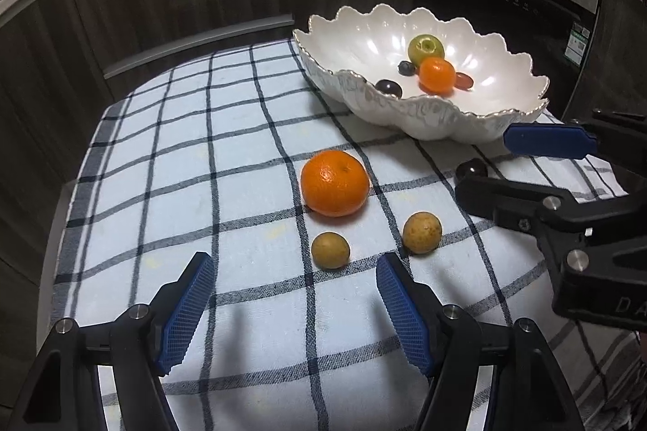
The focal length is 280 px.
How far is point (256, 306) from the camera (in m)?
0.15
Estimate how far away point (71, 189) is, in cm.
84.8
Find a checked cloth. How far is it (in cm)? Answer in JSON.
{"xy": [294, 370], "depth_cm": 12.5}
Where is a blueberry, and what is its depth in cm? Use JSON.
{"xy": [388, 84], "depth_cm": 25.2}
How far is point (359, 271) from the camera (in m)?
0.16
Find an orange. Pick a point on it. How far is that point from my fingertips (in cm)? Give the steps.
Where the fingertips would meet: at (294, 256), depth ≈ 13.1 cm
Orange: at (334, 181), depth ≈ 17.2 cm
Forward = object depth − fingertip depth = 17.2 − 13.1 = 4.1 cm
Right of the fingertips ≈ 2.5 cm
Down from the fingertips ≈ -3.6 cm
Straight-line distance = √(forward² + right² + down²) = √(4.1² + 2.5² + (-3.6)²) = 6.0 cm
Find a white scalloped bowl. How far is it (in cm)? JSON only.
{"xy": [352, 51], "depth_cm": 33.3}
